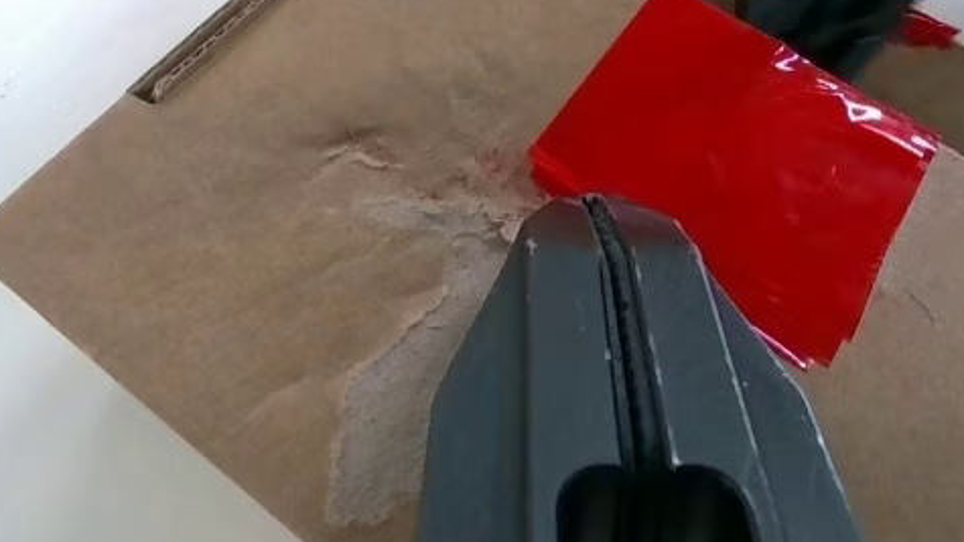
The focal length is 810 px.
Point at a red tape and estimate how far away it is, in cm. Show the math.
Location: (733, 155)
Opposite edges: (595, 65), (882, 261)
Apparent size = sqrt((882 - 595)**2 + (261 - 65)**2) = 348 px
Actual size ~ 4.7 cm
Distance = focal length * actual size / apparent size = 810 * 4.7 / 348 = 10.9 cm
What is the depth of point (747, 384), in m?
0.064
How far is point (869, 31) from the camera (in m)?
0.131
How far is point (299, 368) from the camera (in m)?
0.096
